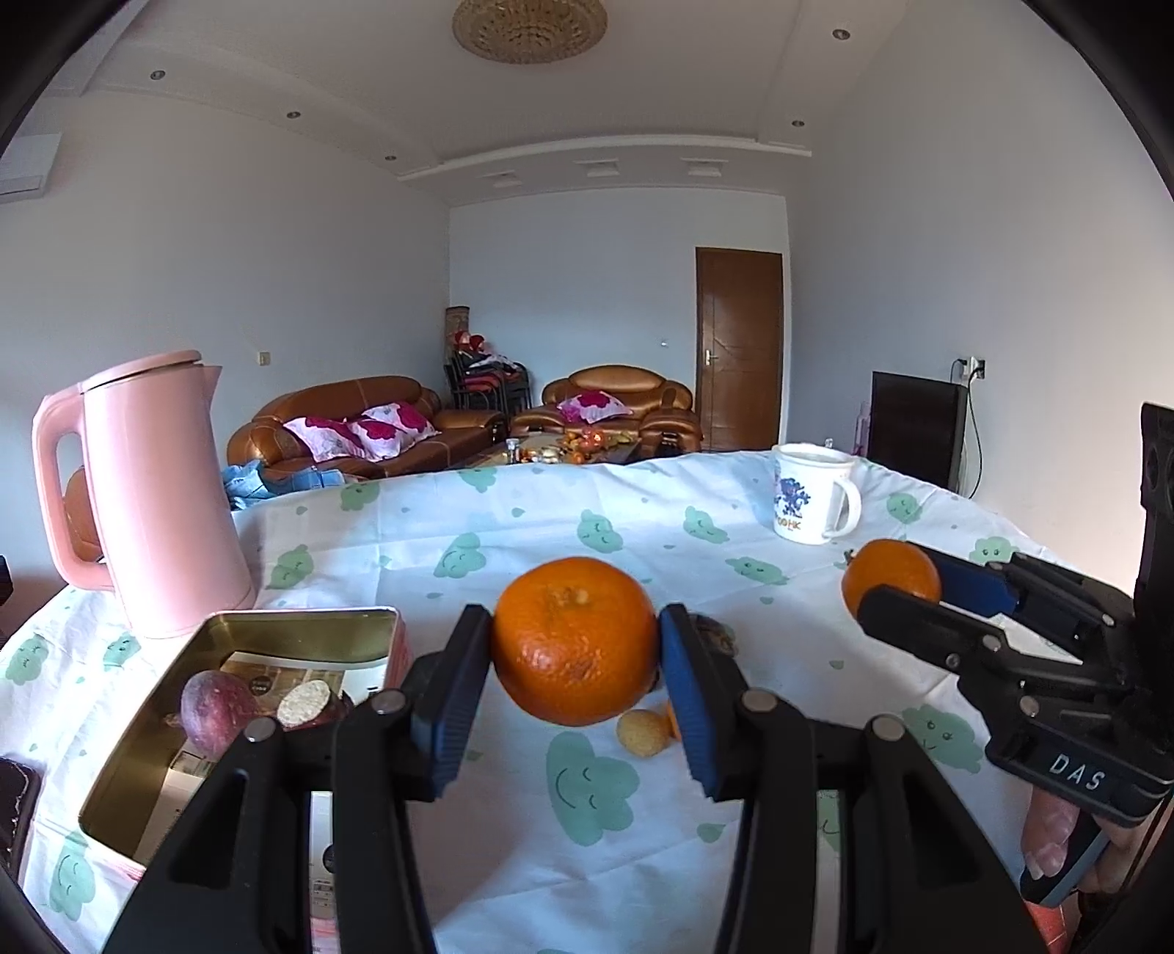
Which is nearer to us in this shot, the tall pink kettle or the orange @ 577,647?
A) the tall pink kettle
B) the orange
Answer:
B
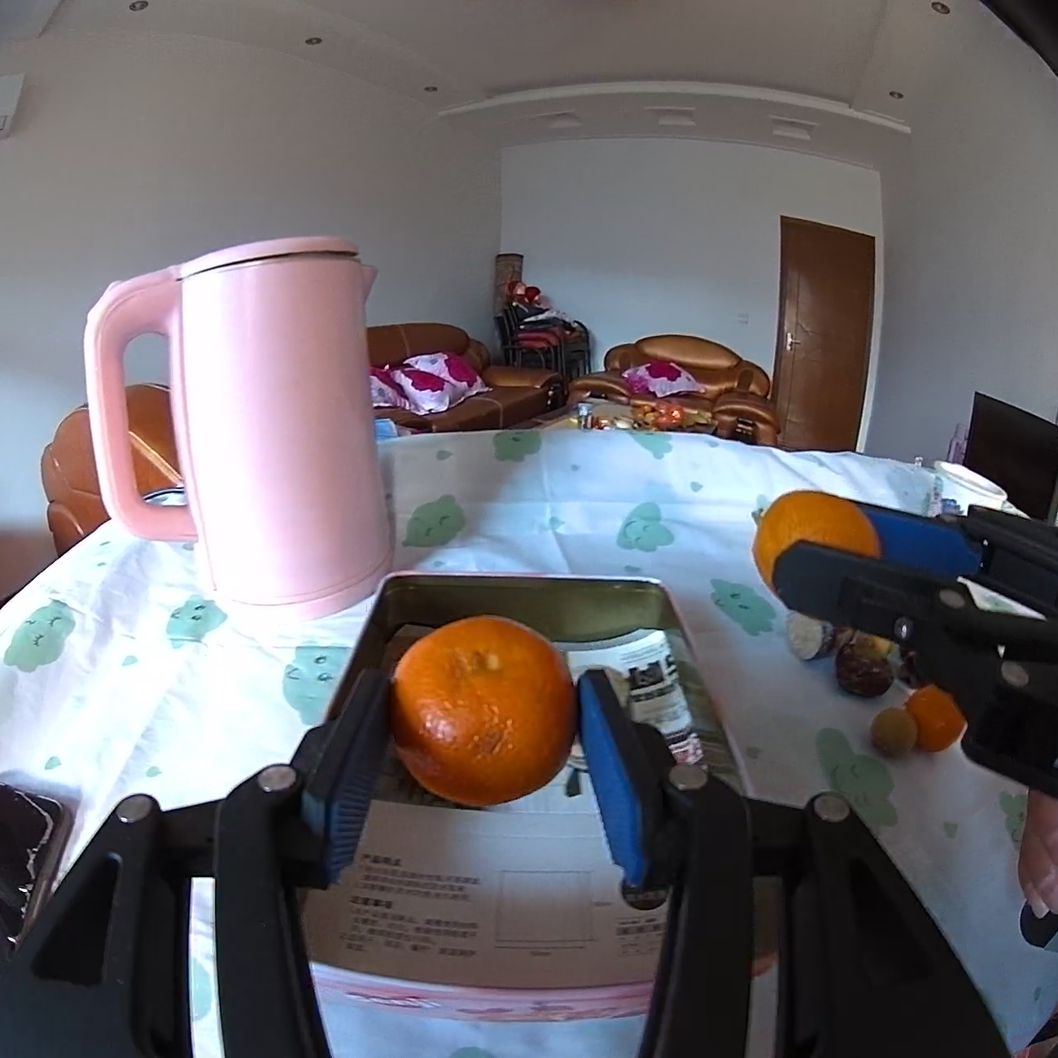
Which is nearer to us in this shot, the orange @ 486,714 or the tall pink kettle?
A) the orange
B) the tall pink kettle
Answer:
A
